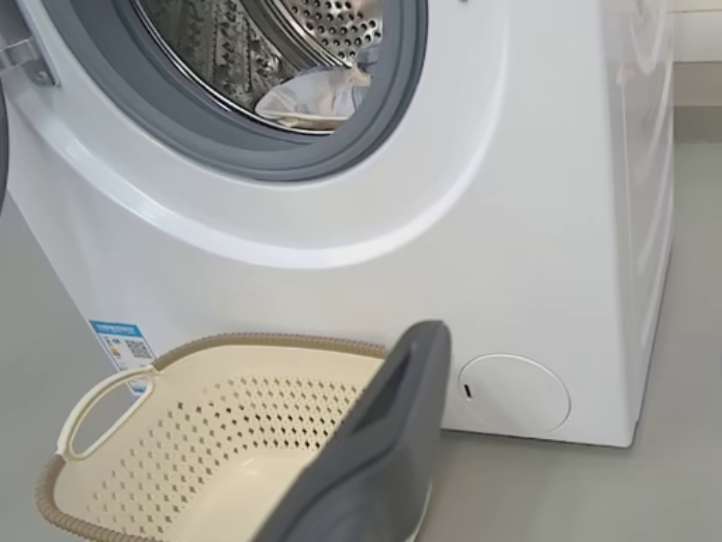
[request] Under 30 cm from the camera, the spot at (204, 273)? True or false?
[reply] False
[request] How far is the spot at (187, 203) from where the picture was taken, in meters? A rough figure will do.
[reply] 0.66 m
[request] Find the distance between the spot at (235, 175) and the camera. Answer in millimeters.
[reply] 625 mm
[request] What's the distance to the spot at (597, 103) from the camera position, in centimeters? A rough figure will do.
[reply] 42 cm
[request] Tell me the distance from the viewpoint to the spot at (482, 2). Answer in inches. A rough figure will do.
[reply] 17 in
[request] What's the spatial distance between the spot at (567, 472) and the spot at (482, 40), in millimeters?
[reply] 390 mm
